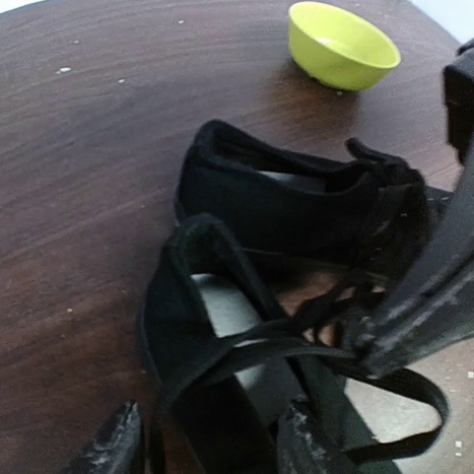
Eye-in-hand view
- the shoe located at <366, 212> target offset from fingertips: 7.2 cm right / 3.8 cm up / 7.7 cm forward
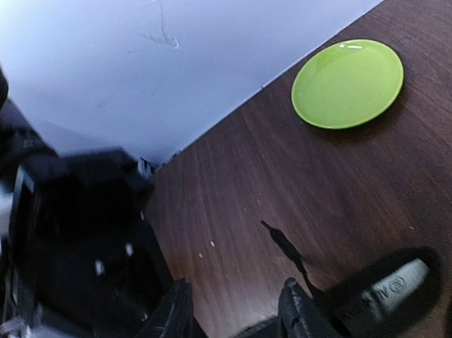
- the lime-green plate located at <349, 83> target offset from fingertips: 15.1 cm right / 2.4 cm up / 27.1 cm forward
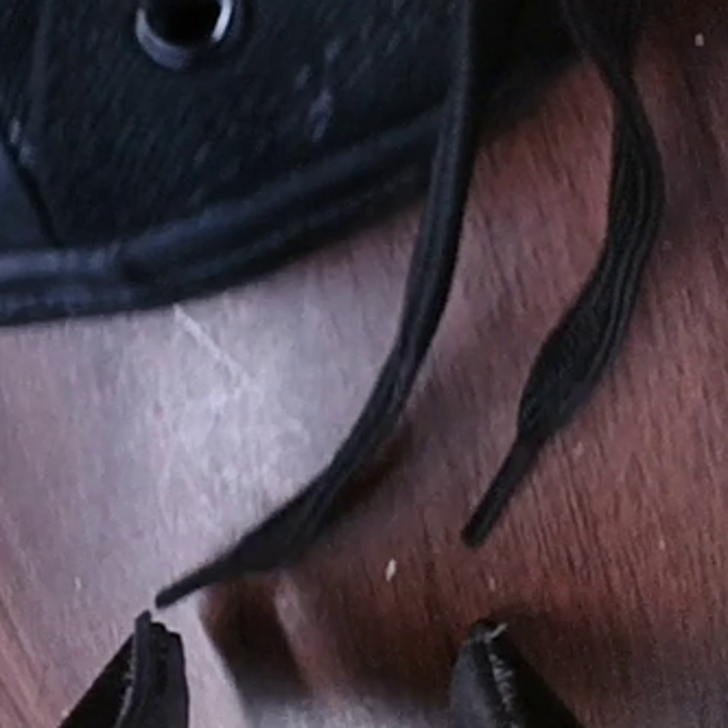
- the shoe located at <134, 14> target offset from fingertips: 1.5 cm left / 8.2 cm up / 0.3 cm back
